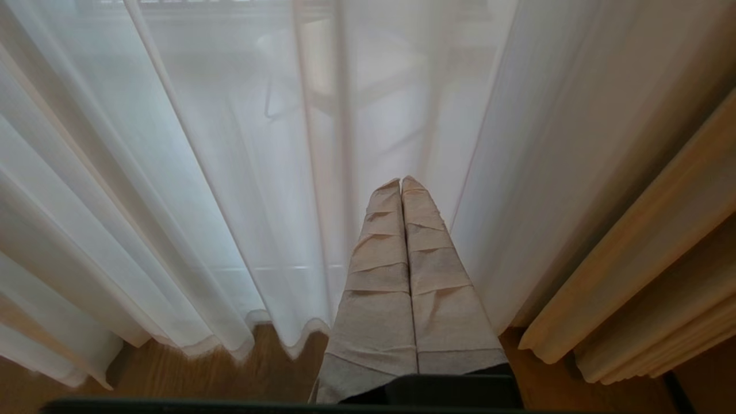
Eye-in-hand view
What's the z-distance of the smooth brown wooden floor at (190, 374) from the camera? Use inches. Round it. Answer: 42 inches
Depth estimate for the spot at pixel (254, 367), please. Use inches. Round it. Answer: 43 inches
How far is the spot at pixel (471, 260) away from the smooth brown wooden floor at (190, 374)? Use inches. Round it. Answer: 34 inches
I need to know: is the spot at pixel (471, 260) over 60 inches from the camera? True or false? Answer: False
If you stretched a string from the spot at pixel (390, 170) straight to the spot at pixel (105, 389), how long would it be? Use inches. Round it. Answer: 41 inches
What is the distance between the camera and the spot at pixel (390, 170)? Use inches. Round it. Answer: 25 inches
please estimate depth for the spot at pixel (71, 386)
Use inches. Round it. Answer: 40 inches
